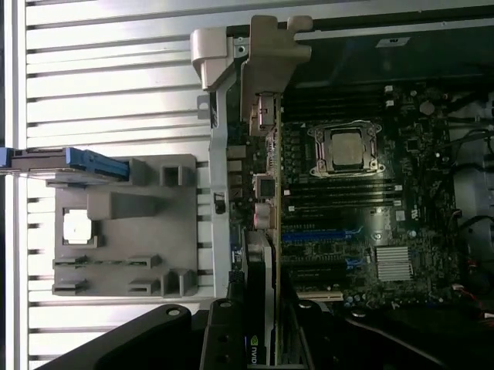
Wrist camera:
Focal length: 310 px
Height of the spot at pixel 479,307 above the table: 2.5 centimeters
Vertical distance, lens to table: 44.5 centimeters
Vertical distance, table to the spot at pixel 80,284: 1.8 centimeters
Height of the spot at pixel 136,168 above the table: 3.0 centimeters
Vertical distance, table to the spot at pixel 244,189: 2.1 centimeters
